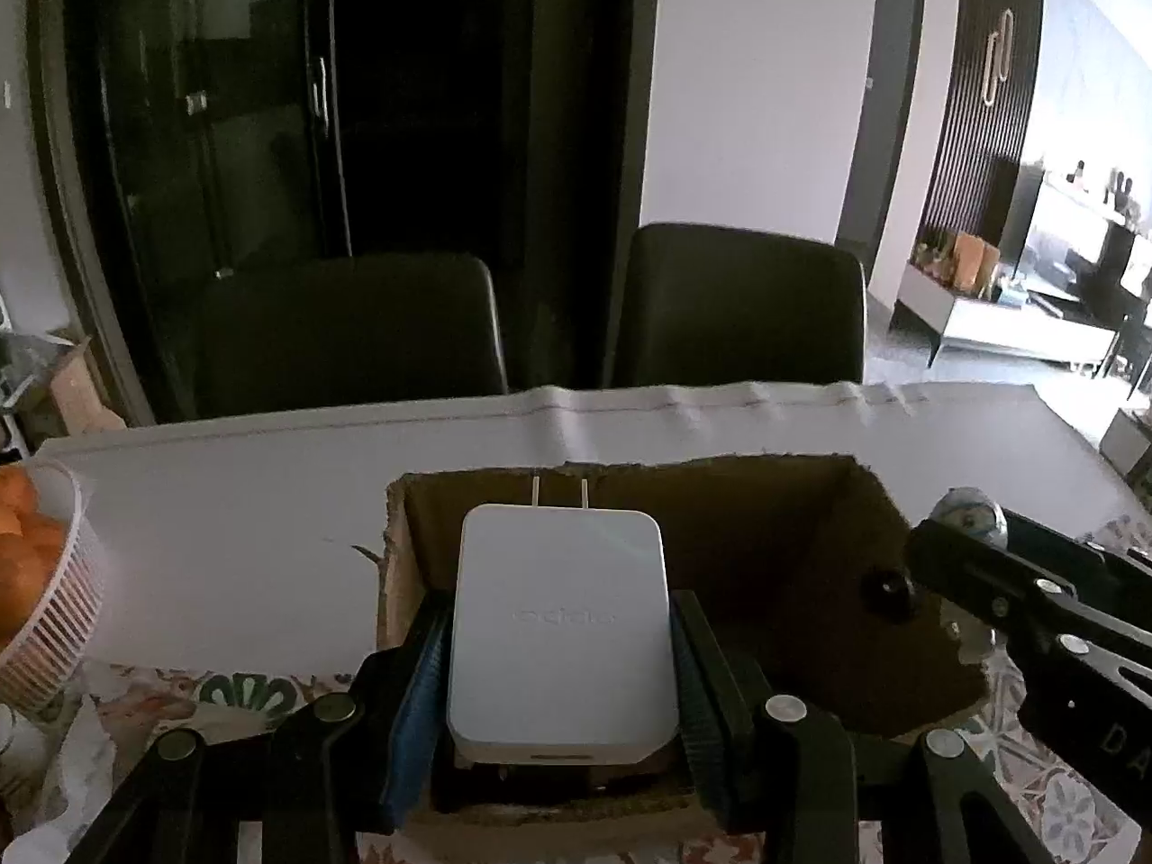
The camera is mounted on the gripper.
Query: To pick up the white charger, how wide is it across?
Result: 4.2 cm
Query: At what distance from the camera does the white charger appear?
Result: 9.9 cm
